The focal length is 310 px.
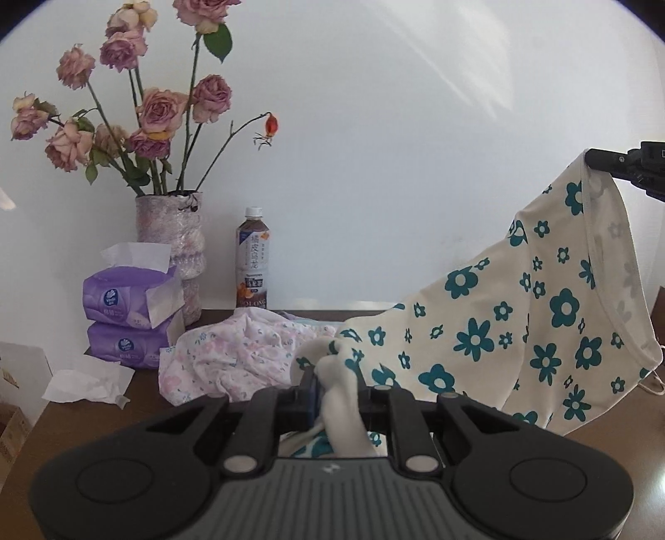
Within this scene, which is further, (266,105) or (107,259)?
(266,105)

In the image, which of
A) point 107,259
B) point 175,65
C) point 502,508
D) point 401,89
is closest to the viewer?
point 502,508

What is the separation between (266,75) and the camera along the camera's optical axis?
0.465 metres

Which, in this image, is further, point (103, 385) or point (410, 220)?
point (410, 220)

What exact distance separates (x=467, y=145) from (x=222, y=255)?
58.8cm

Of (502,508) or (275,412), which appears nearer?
(502,508)

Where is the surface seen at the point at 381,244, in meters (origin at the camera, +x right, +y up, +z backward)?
(0.105, 0.120, -0.648)

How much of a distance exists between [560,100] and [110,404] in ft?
3.955

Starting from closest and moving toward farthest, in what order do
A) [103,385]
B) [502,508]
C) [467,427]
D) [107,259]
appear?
1. [502,508]
2. [467,427]
3. [103,385]
4. [107,259]

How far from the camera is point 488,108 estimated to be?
0.555 m

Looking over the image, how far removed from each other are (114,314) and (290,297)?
0.374 m

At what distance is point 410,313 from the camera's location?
0.185 meters

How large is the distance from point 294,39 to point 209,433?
0.659 meters

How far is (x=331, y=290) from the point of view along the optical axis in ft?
2.186

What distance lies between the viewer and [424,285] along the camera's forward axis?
70.6 cm

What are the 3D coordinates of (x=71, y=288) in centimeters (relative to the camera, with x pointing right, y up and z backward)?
(-62.7, 3.0, -54.3)

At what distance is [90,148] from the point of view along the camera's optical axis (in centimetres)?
28.9

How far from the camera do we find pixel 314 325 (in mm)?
518

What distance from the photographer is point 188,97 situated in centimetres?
32.5

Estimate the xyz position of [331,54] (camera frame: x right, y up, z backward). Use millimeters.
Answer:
(-1, 484, -466)

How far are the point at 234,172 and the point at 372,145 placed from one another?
10.90 inches

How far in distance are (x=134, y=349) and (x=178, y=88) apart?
485 millimetres

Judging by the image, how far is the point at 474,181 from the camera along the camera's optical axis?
625 mm
